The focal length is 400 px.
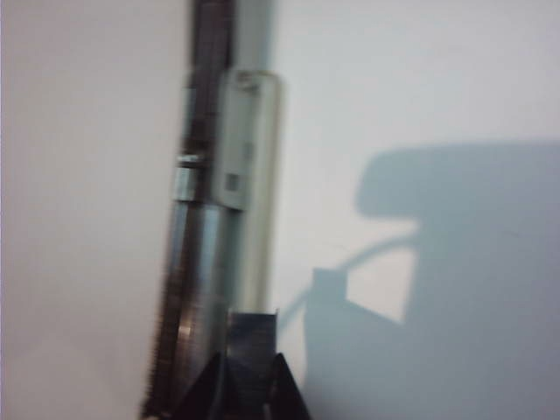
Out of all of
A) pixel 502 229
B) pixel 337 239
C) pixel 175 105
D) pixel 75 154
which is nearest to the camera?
pixel 502 229

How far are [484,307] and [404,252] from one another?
0.100 feet

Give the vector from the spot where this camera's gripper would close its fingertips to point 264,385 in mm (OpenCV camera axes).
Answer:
(4, 5, 0)

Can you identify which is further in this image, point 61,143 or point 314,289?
point 61,143

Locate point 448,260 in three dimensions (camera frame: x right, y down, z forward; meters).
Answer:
(0.056, 0.018, 0.137)

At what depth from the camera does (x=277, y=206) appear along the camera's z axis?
0.534 ft

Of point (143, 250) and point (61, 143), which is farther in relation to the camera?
point (61, 143)

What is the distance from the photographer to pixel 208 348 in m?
0.143

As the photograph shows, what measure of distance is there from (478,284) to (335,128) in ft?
0.249

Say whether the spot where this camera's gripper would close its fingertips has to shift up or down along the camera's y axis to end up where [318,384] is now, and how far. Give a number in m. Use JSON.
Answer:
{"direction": "down", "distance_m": 0.029}

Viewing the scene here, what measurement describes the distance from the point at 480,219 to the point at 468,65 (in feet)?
0.177

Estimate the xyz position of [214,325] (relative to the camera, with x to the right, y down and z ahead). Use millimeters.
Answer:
(-26, 43, 147)

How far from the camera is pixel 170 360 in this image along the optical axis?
139mm

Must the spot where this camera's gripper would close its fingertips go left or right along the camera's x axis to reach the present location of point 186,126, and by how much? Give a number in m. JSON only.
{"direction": "left", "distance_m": 0.027}

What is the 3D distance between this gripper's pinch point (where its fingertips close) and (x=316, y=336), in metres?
0.061

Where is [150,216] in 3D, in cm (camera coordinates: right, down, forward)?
(-6.3, 0.4, 18.6)

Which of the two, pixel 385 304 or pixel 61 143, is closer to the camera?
pixel 385 304

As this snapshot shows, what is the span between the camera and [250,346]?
9.7cm

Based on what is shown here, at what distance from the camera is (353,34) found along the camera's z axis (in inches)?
6.17

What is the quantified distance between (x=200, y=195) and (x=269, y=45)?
2.93 inches

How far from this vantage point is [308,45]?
16.4 centimetres

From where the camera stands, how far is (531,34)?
133mm

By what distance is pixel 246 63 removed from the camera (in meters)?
0.155

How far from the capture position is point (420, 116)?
0.144 metres

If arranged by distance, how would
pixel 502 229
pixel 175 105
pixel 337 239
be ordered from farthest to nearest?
1. pixel 175 105
2. pixel 337 239
3. pixel 502 229

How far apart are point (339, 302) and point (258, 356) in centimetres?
5.9

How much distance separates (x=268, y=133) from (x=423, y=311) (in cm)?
8.9
